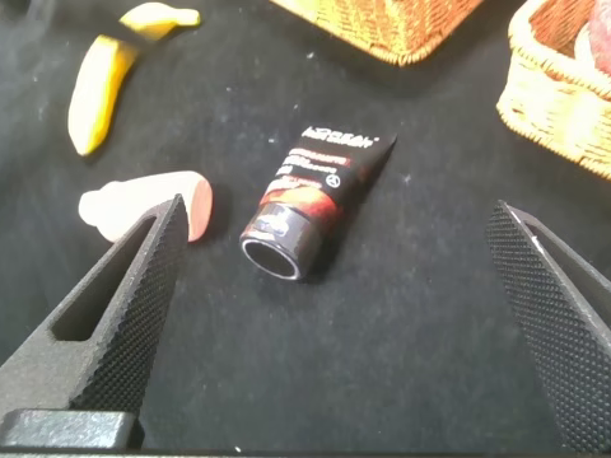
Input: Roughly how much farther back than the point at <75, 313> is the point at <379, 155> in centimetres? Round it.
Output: 21 cm
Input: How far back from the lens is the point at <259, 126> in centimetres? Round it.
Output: 35 cm
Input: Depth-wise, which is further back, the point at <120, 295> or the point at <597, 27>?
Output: the point at <597, 27>
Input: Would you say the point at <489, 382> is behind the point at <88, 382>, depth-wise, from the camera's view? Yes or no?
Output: yes
